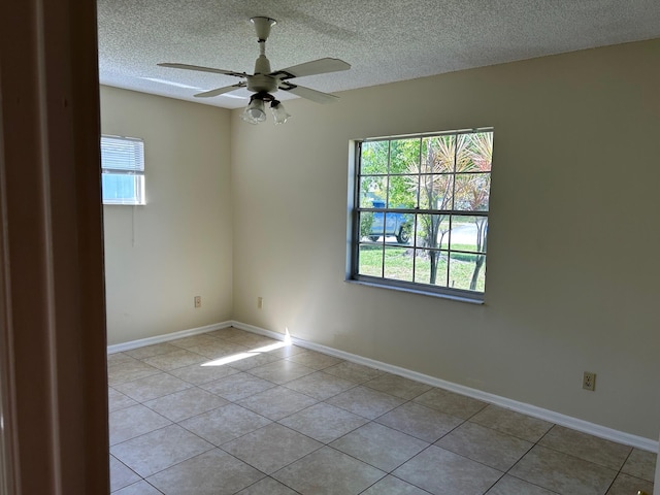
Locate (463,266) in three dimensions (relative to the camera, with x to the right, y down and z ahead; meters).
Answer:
(1.05, 0.15, 3.71)

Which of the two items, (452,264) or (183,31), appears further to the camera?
(452,264)

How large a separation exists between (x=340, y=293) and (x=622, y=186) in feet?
7.92

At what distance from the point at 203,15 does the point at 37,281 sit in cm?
249

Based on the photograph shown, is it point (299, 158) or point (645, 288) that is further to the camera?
point (299, 158)

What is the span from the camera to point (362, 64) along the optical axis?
11.2 feet

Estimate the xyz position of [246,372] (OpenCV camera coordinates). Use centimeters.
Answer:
(-71, 107, 405)

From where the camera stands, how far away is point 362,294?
4.25 metres

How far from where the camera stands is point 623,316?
2.94 metres

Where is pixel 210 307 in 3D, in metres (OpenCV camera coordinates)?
(-1.34, 0.68, 5.32)

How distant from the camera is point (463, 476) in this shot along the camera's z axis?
2574 millimetres

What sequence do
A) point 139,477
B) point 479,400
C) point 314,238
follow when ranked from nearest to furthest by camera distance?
point 139,477 < point 479,400 < point 314,238

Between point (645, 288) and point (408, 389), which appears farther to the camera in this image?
point (408, 389)

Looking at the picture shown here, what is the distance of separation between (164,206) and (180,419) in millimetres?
2332

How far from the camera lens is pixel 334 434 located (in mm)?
3010

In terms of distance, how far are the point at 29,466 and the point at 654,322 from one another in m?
3.26

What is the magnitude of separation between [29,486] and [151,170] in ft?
14.8

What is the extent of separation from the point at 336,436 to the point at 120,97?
3515 mm

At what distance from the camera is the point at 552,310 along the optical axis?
3209 millimetres

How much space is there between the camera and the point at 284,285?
4.92 m

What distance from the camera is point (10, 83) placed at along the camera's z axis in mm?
438

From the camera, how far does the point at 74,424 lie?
51cm

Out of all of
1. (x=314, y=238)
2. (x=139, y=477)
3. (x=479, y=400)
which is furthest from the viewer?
(x=314, y=238)
